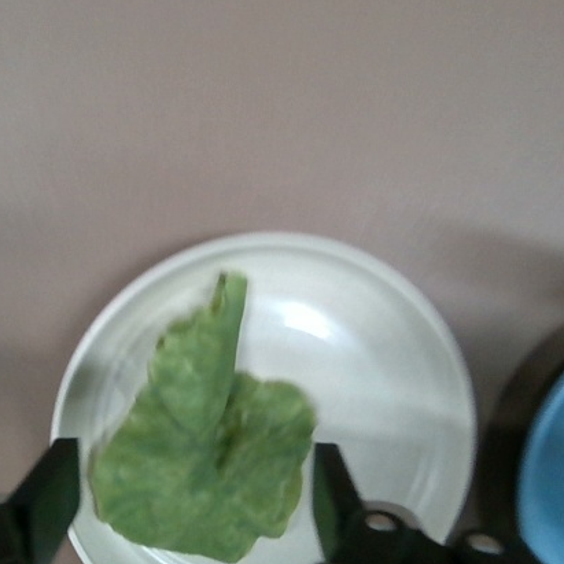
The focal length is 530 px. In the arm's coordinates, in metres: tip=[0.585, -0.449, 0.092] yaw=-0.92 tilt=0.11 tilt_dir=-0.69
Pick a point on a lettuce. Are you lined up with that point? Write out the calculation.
Lettuce: pixel (205, 456)
Spot straight below the gripper: (188, 401)
Gap right in the picture ≈ 0.008 m
Gap up in the picture ≈ -0.027 m
Picture right, in the arm's axes = (cos(yaw), sin(yaw)) = (cos(-0.92), sin(-0.92)) = (0.606, -0.796)
Picture up, in the arm's axes = (-sin(yaw), cos(yaw)) = (0.796, 0.606)
Move = gap right * picture right + gap up * picture up = 0.008 * (0.606, -0.796) + (-0.027) * (0.796, 0.606) = (-0.017, -0.023) m
New position = tip + move = (0.585, -0.449) + (-0.017, -0.023) = (0.568, -0.472) m
Distance to move = sqrt((-0.017)^2 + (-0.023)^2) = 0.029 m
Lined up (within 0.02 m)? 0.029 >= 0.02, so no
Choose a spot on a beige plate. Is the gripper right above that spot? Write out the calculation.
Beige plate: pixel (391, 353)
Spot straight below the gripper: (188, 401)
Gap right in the picture ≈ 0.101 m
Gap up in the picture ≈ 0.017 m
Picture right, in the arm's axes = (cos(yaw), sin(yaw)) = (cos(-0.92), sin(-0.92)) = (0.606, -0.796)
Picture up, in the arm's axes = (-sin(yaw), cos(yaw)) = (0.796, 0.606)
Move = gap right * picture right + gap up * picture up = 0.101 * (0.606, -0.796) + 0.017 * (0.796, 0.606) = (0.075, -0.070) m
New position = tip + move = (0.585, -0.449) + (0.075, -0.070) = (0.660, -0.519) m
Distance to move = sqrt(0.075^2 + (-0.070)^2) = 0.103 m
Lined up (within 0.02 m)? 0.103 >= 0.02, so no
